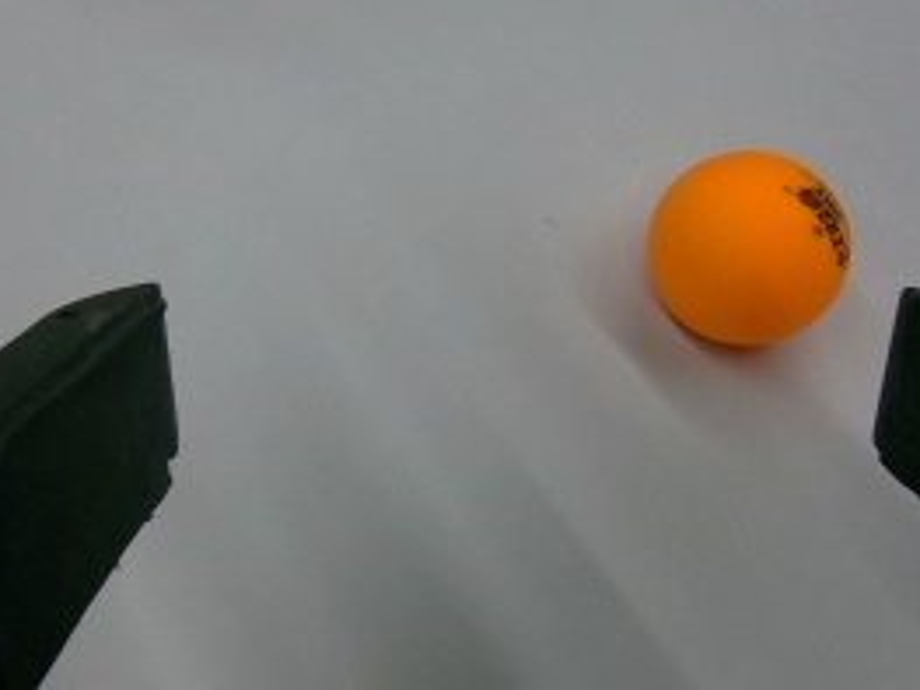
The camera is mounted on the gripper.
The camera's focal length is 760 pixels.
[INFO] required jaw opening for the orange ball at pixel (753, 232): 3.7 centimetres
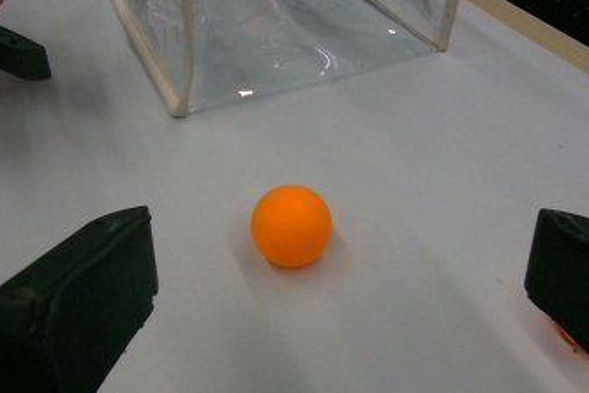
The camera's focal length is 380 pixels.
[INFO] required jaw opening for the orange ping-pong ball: 3.8 centimetres
